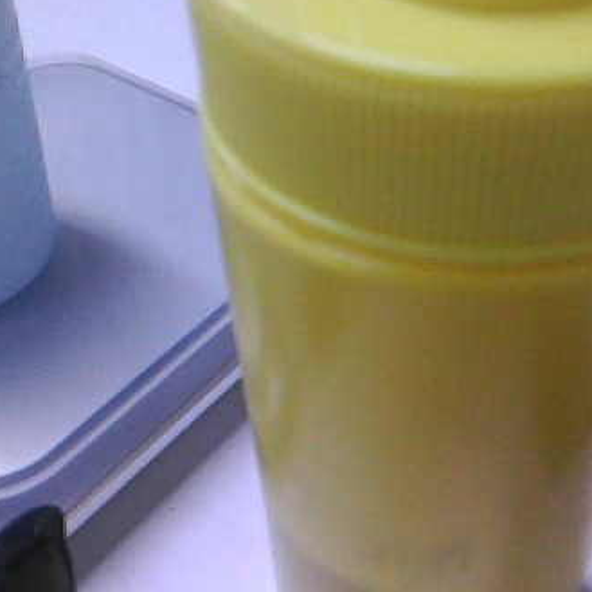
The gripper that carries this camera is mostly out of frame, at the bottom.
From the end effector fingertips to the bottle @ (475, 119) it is 7 centimeters.
